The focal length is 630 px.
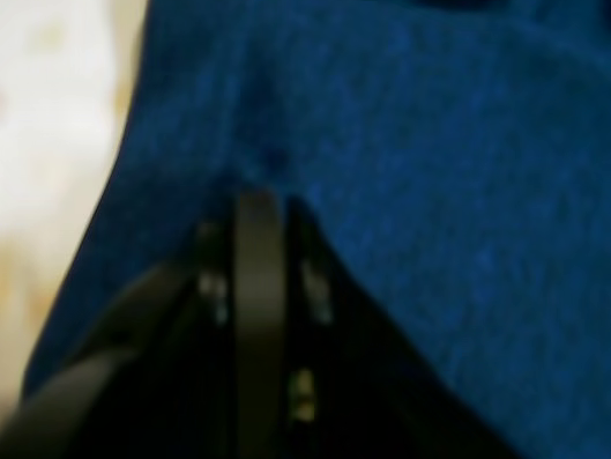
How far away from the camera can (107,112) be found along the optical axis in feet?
0.371

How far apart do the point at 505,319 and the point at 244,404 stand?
4.6cm

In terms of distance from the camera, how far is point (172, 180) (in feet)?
0.358

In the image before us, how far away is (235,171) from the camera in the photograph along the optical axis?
11.0 centimetres

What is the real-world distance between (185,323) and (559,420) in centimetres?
6.4

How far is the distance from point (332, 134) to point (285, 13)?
2.4cm

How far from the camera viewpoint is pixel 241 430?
9.6 cm

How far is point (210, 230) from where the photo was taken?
0.103 metres

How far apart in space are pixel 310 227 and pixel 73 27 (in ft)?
0.193

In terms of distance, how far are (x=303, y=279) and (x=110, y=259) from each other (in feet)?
0.122

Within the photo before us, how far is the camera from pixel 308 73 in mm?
115

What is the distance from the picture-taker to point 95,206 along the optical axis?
0.360 feet

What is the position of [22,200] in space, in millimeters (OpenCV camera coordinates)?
(-51, -5, 110)

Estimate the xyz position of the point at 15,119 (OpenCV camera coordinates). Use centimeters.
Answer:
(-5.3, -2.0, 11.2)

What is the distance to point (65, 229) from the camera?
0.357ft

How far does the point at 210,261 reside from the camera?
96mm

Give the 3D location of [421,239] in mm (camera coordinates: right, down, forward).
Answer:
(20, 2, 111)
